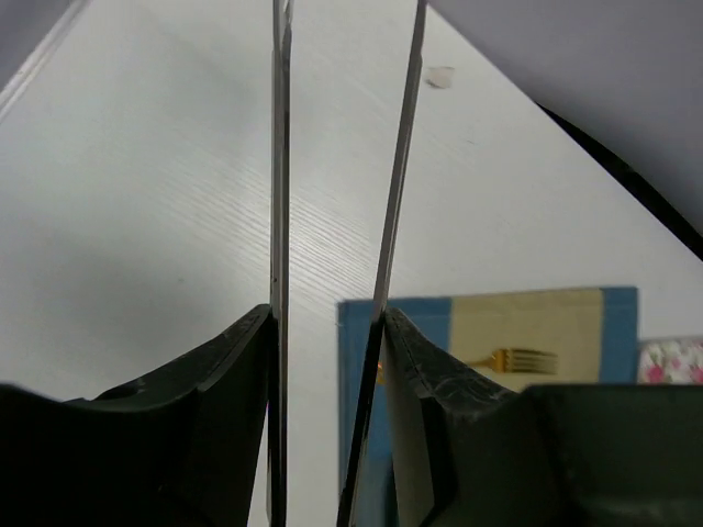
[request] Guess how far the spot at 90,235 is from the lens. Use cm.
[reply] 33.4 centimetres
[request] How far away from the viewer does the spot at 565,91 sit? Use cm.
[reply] 44.9 centimetres
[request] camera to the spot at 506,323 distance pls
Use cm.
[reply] 45.9 centimetres
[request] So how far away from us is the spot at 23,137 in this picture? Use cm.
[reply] 31.9 centimetres
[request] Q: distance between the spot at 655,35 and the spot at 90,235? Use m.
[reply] 0.479 metres
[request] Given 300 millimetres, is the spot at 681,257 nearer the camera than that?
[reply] no
